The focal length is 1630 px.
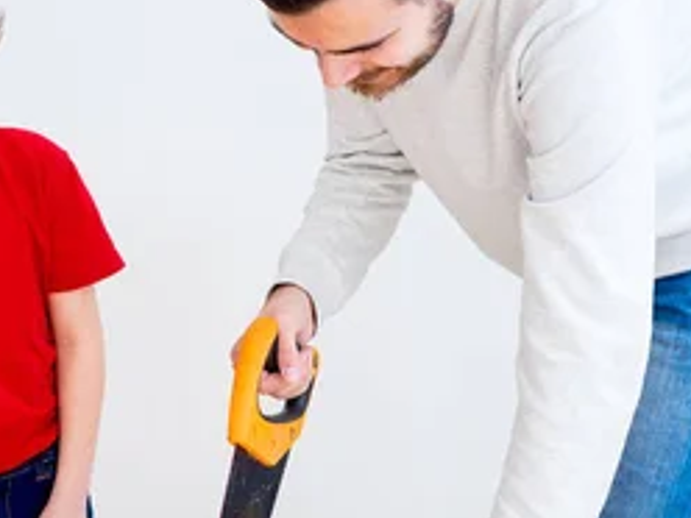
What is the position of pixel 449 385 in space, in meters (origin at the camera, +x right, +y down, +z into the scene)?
(0.16, 0.20, 2.53)

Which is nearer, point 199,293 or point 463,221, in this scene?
point 463,221

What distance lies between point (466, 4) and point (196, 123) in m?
1.12

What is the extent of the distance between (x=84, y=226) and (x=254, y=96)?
78 cm

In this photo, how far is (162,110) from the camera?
8.06ft

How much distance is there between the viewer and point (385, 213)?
1.76 meters

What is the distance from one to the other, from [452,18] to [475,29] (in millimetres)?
28

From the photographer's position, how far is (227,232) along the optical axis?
97.8 inches

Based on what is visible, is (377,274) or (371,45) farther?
(377,274)

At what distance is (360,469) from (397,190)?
879mm

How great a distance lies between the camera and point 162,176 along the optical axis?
247 cm

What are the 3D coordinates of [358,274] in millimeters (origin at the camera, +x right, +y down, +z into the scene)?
(13, 17, 1747)

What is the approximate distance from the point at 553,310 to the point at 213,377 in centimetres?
127

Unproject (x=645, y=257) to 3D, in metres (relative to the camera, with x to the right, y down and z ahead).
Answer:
(0.23, 0.00, 1.31)

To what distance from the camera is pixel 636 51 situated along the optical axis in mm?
1339

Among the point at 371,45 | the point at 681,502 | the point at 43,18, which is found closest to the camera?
the point at 371,45

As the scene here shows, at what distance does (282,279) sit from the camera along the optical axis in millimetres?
1673

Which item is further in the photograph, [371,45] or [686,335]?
[686,335]

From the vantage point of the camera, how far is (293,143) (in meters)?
2.48

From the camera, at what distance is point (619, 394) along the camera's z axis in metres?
1.31

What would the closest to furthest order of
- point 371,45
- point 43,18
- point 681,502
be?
point 371,45 → point 681,502 → point 43,18

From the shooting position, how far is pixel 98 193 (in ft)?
8.09

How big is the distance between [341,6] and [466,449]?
139 cm
